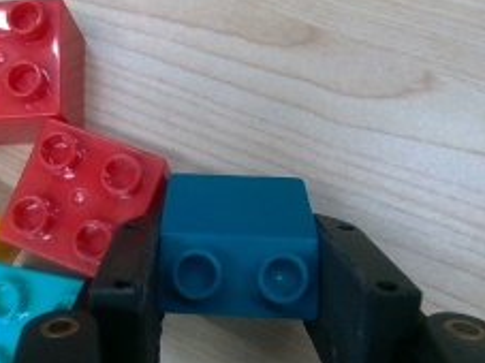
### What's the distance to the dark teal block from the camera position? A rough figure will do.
8cm

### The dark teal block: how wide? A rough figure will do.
3cm

